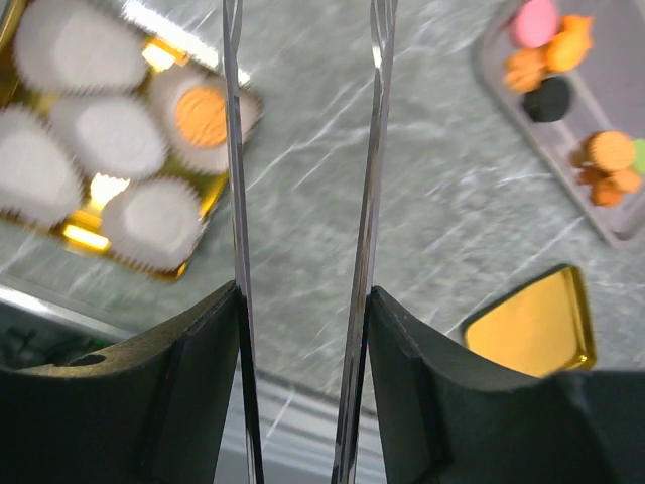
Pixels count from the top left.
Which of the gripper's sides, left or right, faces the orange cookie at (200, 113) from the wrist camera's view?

left

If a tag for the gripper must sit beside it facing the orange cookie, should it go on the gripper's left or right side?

left

